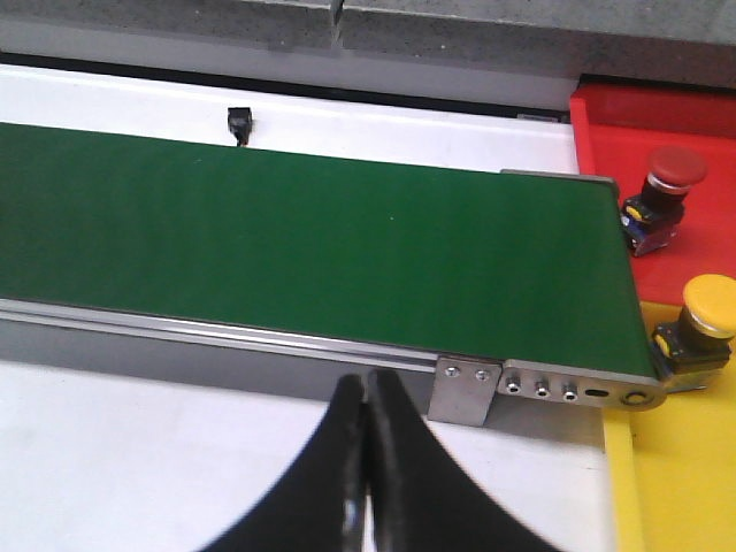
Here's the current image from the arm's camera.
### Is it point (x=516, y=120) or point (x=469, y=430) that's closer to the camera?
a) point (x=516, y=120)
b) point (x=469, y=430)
b)

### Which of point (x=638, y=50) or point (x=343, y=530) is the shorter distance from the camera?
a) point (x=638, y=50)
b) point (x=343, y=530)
b)

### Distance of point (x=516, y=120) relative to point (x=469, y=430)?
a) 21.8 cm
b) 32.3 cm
b)

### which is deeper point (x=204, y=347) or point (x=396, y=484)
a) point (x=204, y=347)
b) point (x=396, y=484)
a)

